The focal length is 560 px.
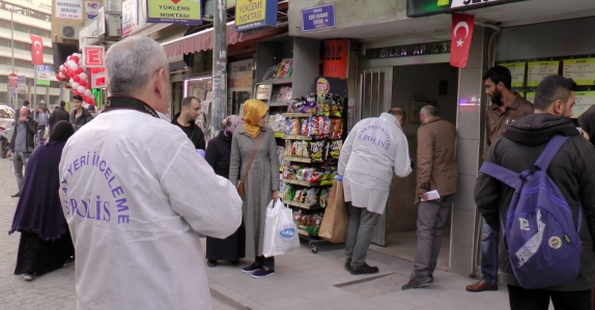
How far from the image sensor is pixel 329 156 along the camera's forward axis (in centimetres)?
738

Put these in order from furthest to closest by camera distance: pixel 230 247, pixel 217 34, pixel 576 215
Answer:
pixel 217 34
pixel 230 247
pixel 576 215

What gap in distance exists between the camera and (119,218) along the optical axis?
2.00m

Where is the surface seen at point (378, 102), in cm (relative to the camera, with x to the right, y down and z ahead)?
(112, -73, 775)

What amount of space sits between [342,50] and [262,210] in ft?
8.99

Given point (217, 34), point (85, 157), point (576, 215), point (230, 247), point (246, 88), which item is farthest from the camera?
point (246, 88)

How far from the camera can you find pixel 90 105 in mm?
17155

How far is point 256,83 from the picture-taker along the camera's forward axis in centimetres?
923

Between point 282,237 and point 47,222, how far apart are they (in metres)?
2.68

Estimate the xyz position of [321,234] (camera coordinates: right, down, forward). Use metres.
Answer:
(0.29, 0.95, 6.75)

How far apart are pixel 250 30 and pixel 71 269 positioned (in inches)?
154

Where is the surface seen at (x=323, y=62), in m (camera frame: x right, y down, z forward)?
(0.38, -1.32, 8.09)

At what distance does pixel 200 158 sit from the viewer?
208 cm

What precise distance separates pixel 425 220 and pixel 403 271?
0.98m

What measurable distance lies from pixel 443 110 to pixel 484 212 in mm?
5474

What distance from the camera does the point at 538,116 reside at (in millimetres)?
3095

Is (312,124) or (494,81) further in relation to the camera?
(312,124)

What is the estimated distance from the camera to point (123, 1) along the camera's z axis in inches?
664

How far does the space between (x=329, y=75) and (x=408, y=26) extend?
173 cm

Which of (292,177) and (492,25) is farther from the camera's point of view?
(292,177)

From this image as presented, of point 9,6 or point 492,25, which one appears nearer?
point 492,25

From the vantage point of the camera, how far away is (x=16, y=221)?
20.6 feet

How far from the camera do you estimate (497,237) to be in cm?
549
